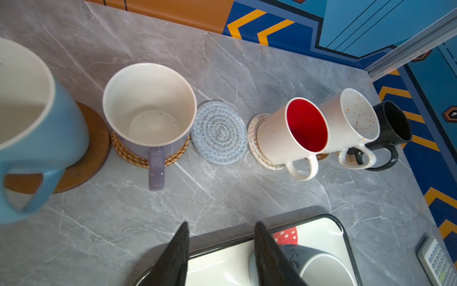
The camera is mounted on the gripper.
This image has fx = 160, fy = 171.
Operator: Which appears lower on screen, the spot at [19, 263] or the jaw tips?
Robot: the spot at [19, 263]
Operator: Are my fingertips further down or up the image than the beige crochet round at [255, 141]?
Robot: down
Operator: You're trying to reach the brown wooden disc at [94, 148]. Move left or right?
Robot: left
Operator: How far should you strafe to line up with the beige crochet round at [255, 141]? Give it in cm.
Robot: right by 6.3 centimeters
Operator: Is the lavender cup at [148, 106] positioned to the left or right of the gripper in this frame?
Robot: left
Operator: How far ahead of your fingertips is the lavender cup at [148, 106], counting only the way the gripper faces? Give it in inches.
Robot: about 6.4 inches
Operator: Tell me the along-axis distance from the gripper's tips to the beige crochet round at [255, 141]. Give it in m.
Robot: about 0.202 meters
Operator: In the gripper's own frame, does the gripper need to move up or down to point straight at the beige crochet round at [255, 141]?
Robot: down
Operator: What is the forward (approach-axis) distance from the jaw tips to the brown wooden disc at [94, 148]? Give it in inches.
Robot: about 4.6 inches
